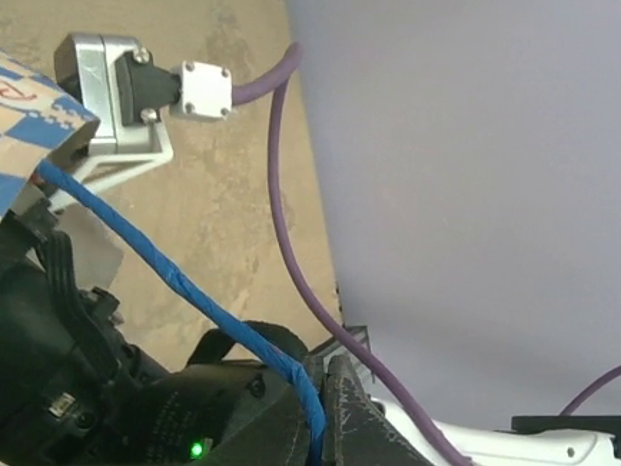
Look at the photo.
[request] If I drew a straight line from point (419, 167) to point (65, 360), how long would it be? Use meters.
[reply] 0.668 meters
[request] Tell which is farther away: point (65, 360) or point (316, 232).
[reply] Point (316, 232)
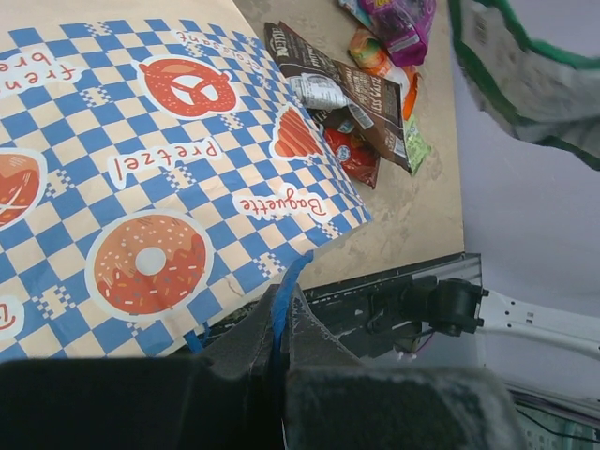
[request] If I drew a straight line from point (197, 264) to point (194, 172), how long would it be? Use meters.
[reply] 0.046 meters
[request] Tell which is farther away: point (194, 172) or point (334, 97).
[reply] Point (334, 97)
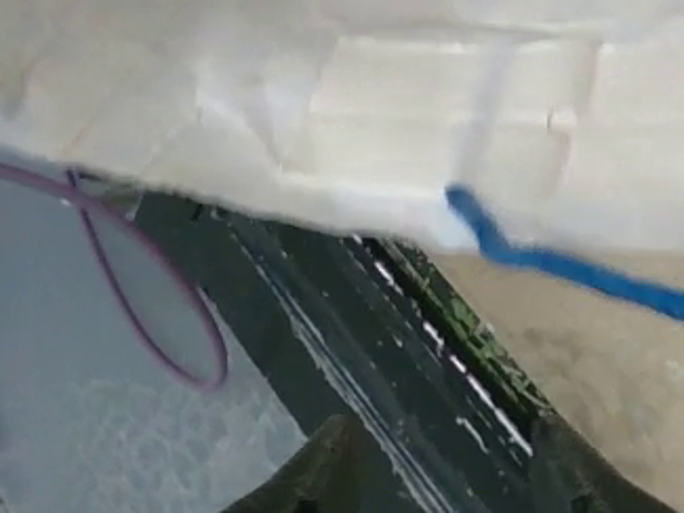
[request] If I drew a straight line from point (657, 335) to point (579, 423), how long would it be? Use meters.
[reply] 0.053 meters
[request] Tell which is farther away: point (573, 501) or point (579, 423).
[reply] Point (579, 423)
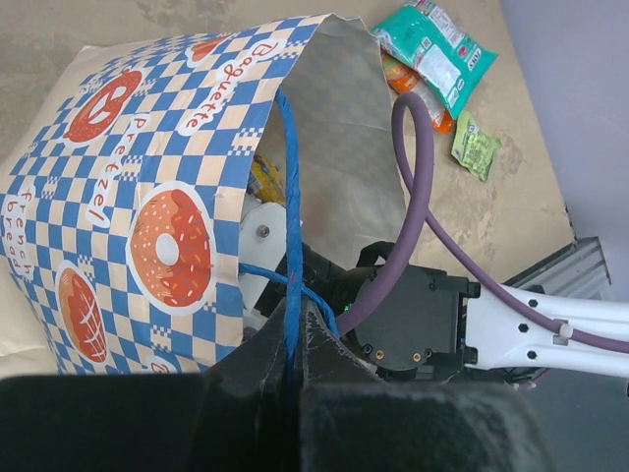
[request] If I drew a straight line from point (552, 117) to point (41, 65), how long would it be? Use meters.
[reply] 0.814 meters
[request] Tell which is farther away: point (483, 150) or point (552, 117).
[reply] Point (552, 117)
